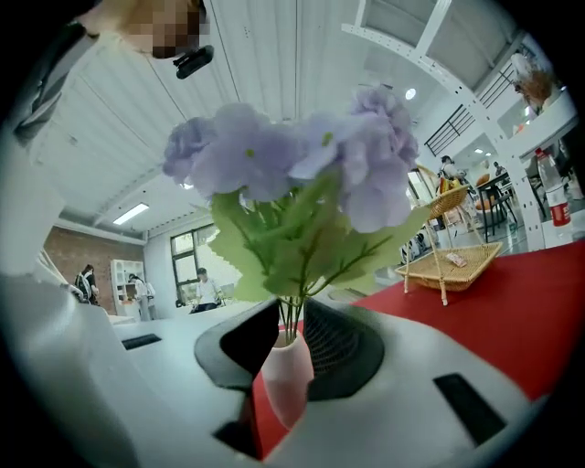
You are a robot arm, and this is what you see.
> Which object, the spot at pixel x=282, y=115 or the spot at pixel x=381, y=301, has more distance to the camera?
spot at pixel x=282, y=115
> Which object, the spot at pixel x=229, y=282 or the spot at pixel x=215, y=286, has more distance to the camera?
spot at pixel x=229, y=282
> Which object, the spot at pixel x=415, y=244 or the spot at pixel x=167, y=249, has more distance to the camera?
spot at pixel x=167, y=249
